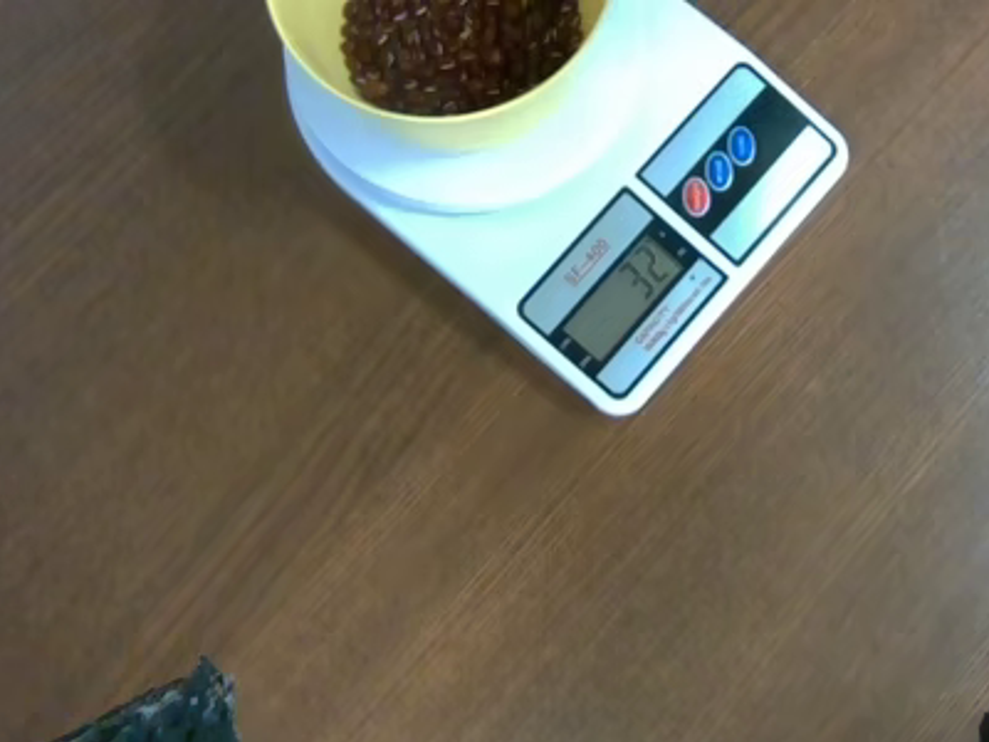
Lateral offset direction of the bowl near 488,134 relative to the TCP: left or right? left
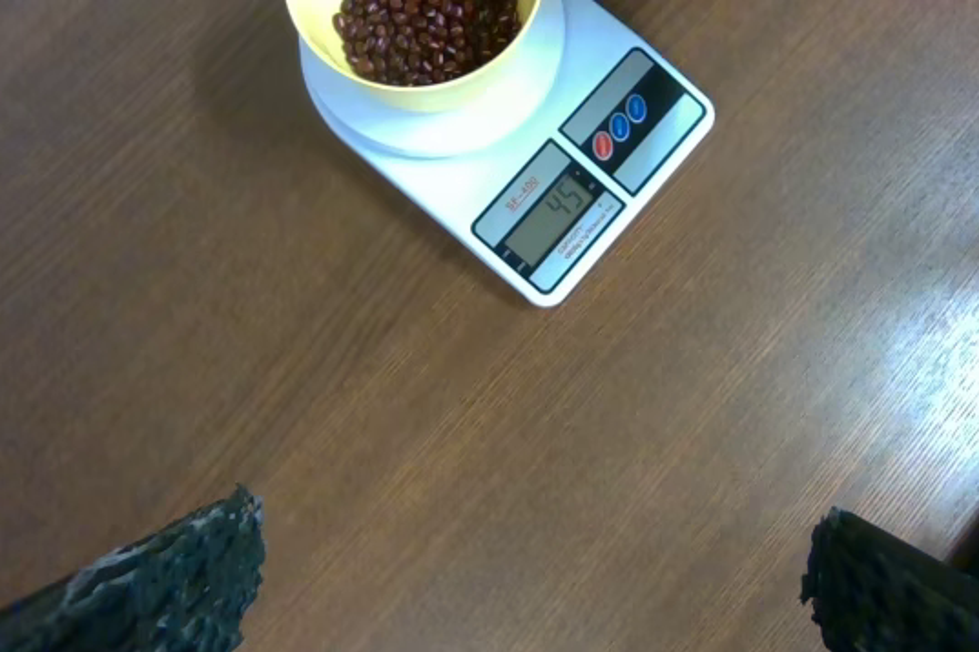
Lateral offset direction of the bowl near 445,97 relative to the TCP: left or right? left
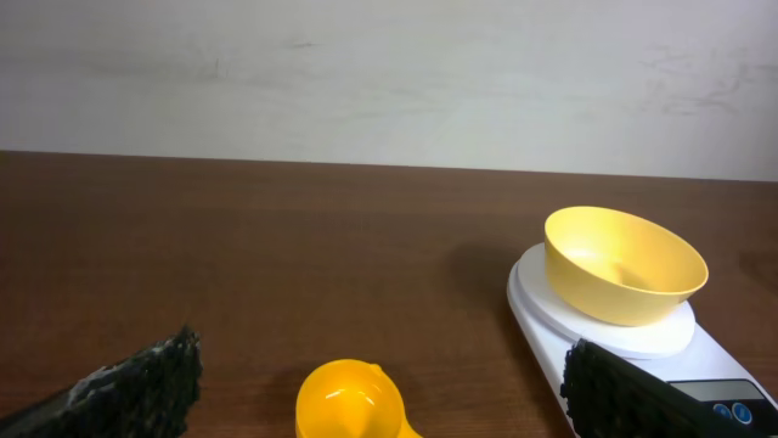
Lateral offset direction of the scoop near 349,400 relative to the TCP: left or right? left
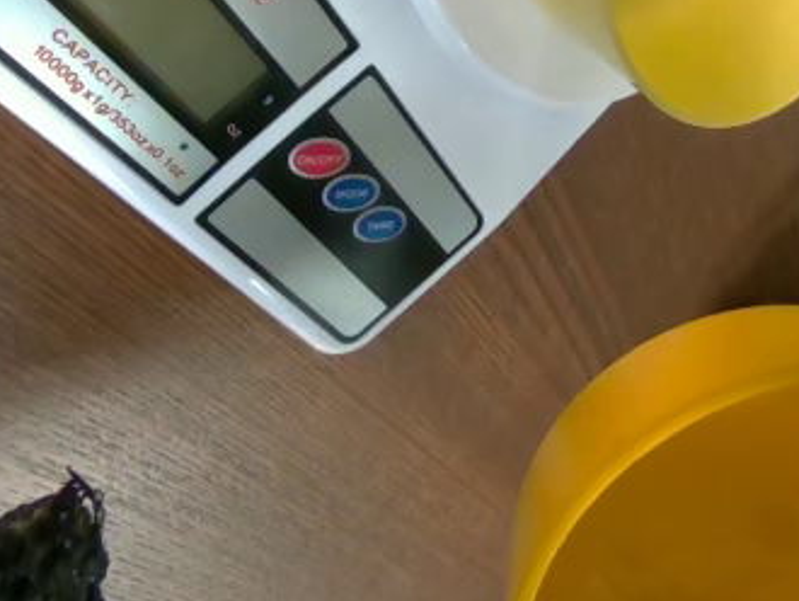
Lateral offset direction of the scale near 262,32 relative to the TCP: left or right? left
